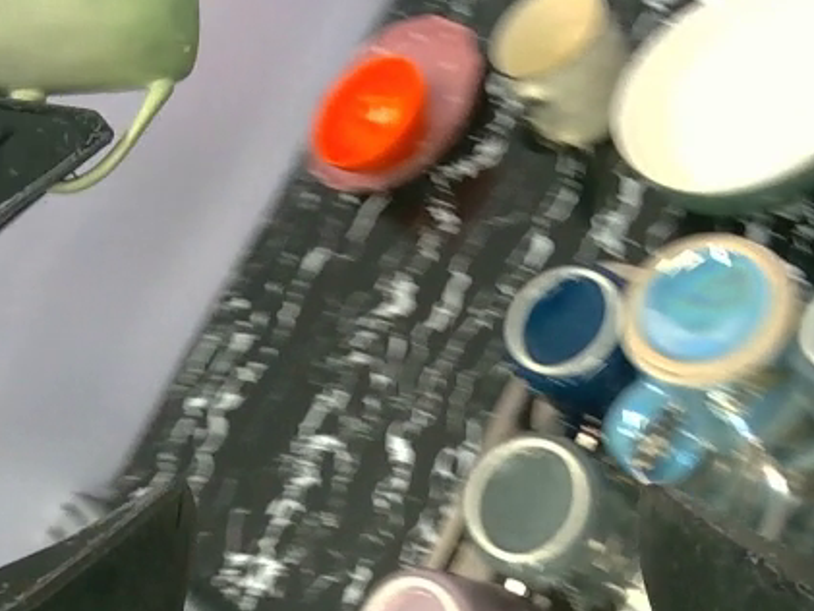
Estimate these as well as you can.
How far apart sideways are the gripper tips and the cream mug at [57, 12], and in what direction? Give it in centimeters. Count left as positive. 13.1
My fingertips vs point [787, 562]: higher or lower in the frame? higher
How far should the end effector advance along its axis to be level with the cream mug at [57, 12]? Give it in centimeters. 20.4
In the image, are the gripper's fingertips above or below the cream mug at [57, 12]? below
